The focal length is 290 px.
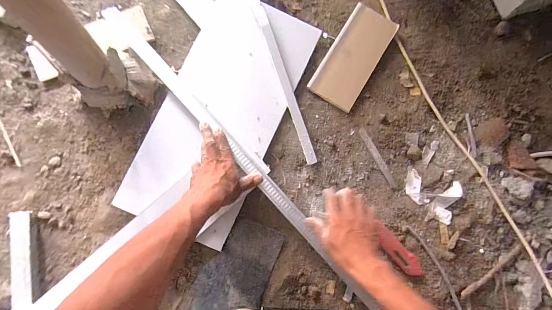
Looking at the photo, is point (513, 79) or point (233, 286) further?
point (513, 79)

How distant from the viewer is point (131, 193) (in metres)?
0.571

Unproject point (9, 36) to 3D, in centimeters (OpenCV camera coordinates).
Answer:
(-54.0, -24.0, 66.5)

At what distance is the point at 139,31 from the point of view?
24.39 inches

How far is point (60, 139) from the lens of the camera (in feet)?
2.065

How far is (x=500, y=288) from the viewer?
538mm

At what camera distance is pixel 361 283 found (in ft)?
1.253

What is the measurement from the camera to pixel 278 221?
22.21 inches

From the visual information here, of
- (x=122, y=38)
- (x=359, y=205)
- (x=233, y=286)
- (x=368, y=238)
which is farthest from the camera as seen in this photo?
(x=122, y=38)

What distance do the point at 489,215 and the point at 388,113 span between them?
28.8cm

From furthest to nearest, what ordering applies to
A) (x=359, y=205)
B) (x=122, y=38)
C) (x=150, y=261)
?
(x=122, y=38) > (x=359, y=205) > (x=150, y=261)

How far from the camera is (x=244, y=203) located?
1.860 ft

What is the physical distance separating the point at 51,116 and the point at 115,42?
202 millimetres

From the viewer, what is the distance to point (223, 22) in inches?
24.56

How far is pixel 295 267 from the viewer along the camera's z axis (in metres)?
0.557

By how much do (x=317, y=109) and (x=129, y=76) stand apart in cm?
36.8

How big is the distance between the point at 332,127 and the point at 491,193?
0.352m

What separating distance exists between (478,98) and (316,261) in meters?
0.498

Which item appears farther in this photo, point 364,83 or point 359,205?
point 364,83

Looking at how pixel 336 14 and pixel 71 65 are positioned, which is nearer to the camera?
pixel 71 65

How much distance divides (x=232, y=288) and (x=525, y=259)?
1.906 ft

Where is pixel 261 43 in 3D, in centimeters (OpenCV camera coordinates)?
(-2.6, -22.2, 60.6)

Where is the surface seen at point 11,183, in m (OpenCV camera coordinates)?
(-0.502, 0.057, 0.608)
